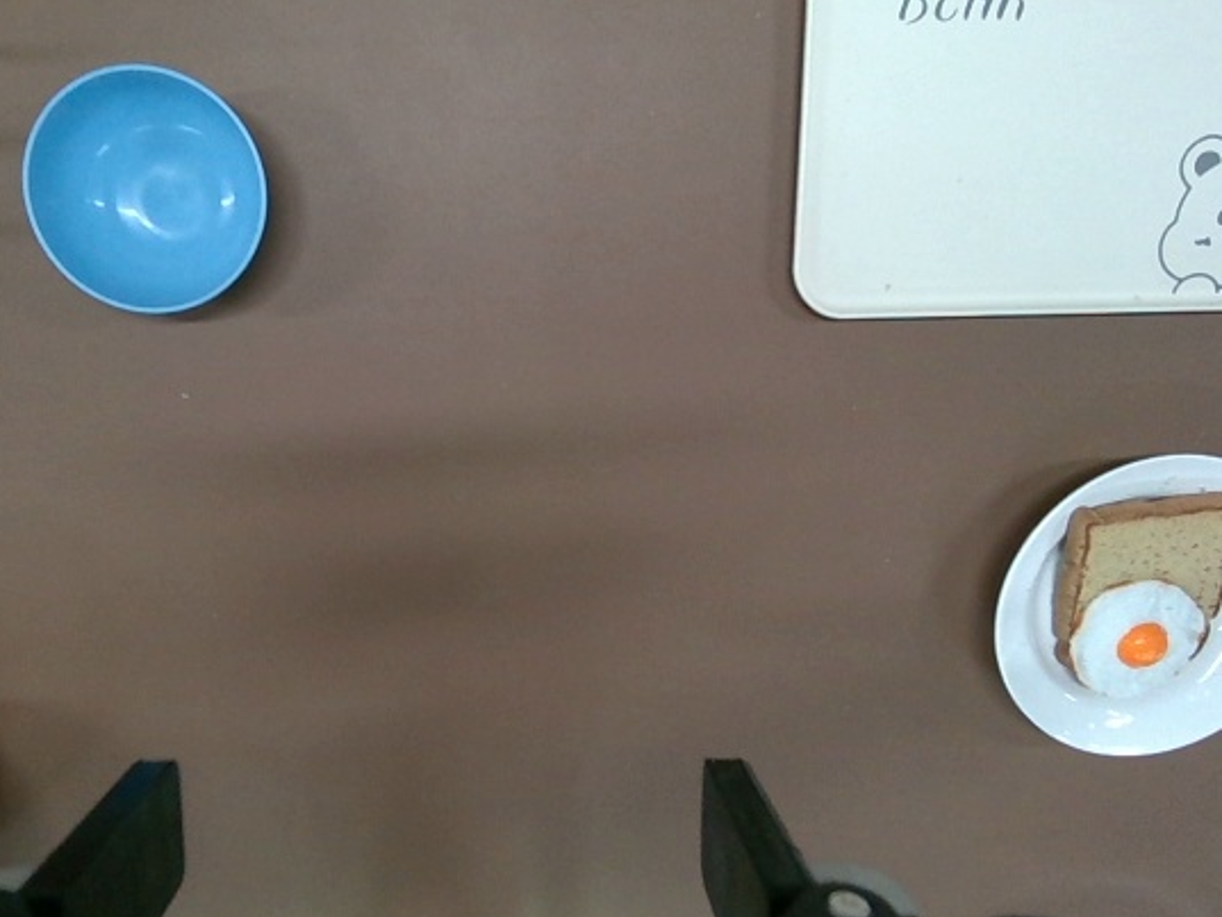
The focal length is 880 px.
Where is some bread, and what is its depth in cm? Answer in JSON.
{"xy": [1163, 538], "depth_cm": 56.4}
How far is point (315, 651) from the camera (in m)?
0.61
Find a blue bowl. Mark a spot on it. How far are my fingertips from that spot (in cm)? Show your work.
Where the fingertips would meet: at (445, 778), depth ~ 16.4 cm
Blue bowl: at (142, 167), depth ~ 51.9 cm
Forward = object depth - fingertip depth = 51.9 - 16.4 = 35.5 cm
Right of the fingertips ~ -20.2 cm
Down from the fingertips ~ -22.7 cm
Straight-line distance = sqrt(forward**2 + right**2 + down**2) = sqrt(35.5**2 + (-20.2)**2 + (-22.7)**2) = 46.7 cm
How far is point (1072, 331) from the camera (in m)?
0.58
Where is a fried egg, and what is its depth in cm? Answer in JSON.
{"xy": [1143, 629], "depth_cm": 58.5}
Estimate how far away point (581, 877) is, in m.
0.66
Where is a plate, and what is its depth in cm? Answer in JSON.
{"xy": [1159, 720], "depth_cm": 63.3}
